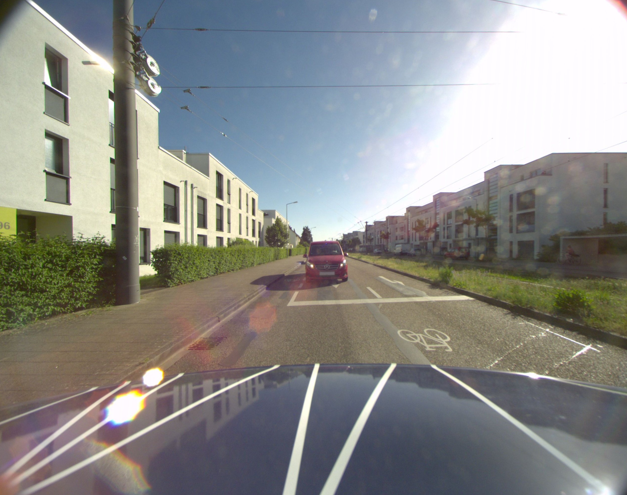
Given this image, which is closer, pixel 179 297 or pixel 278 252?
pixel 179 297

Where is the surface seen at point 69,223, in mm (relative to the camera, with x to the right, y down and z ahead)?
(-8737, -857, 8265)

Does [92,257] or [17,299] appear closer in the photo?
[17,299]

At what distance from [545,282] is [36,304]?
16.5 meters

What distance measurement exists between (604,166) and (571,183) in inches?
176

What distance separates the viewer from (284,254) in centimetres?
3249

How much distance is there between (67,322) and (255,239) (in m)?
26.0

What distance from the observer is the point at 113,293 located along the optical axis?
5.77 m

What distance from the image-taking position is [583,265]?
17838 mm

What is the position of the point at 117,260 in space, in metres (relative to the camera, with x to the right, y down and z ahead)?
(-4.95, 0.32, 5.80)

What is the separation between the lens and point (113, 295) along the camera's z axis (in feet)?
20.0

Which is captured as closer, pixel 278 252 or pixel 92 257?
pixel 92 257

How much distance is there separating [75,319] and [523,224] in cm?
4039

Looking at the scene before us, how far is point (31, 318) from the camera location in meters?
4.49

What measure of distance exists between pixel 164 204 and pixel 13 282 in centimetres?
1043

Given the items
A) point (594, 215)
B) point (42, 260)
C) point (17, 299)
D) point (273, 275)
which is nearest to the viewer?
point (17, 299)

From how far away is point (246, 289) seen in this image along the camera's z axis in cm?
898

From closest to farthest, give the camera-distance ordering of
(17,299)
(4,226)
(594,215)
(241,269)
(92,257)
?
(17,299) → (92,257) → (4,226) → (241,269) → (594,215)

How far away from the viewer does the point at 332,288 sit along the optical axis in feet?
30.5

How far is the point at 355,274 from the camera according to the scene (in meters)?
13.7

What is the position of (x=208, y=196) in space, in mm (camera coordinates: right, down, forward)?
(-8340, -4030, 18216)

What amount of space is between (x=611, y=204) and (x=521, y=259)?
12057 mm

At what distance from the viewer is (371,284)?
9.99m
